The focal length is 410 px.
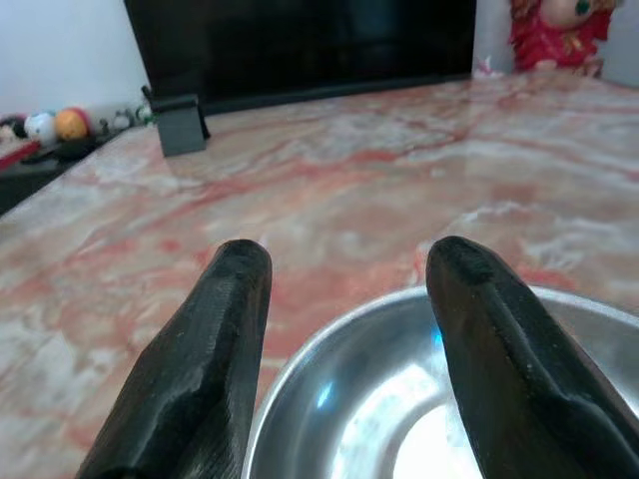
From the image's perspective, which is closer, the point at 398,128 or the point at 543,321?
the point at 543,321

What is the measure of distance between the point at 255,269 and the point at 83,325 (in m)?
0.257

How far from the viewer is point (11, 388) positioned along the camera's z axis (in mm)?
244

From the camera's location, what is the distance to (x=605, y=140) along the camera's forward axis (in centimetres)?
44.9

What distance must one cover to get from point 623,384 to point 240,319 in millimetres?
187

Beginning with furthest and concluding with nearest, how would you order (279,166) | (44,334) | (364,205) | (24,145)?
1. (24,145)
2. (279,166)
3. (364,205)
4. (44,334)

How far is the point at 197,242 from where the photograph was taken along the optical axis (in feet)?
1.201

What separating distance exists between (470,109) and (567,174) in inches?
10.51

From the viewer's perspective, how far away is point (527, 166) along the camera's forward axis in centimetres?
41.8

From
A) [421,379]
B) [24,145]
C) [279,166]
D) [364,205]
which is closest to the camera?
[421,379]

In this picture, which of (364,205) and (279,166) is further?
(279,166)

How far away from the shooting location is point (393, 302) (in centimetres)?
20.9

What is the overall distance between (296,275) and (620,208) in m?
0.267

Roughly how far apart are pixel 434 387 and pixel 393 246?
0.137 metres

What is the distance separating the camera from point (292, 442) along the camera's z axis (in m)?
0.166

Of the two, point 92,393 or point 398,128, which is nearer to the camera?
point 92,393

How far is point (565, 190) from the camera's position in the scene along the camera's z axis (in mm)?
363

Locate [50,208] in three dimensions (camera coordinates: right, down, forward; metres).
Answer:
(-0.339, -0.039, 0.500)

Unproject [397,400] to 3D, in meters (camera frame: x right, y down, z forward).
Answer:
(0.036, 0.078, 0.194)

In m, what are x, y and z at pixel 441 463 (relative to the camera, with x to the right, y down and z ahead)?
(0.051, 0.096, 0.172)

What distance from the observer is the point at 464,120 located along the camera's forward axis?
577 millimetres

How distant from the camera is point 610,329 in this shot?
0.184 m

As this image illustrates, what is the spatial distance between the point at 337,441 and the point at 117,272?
25.1cm
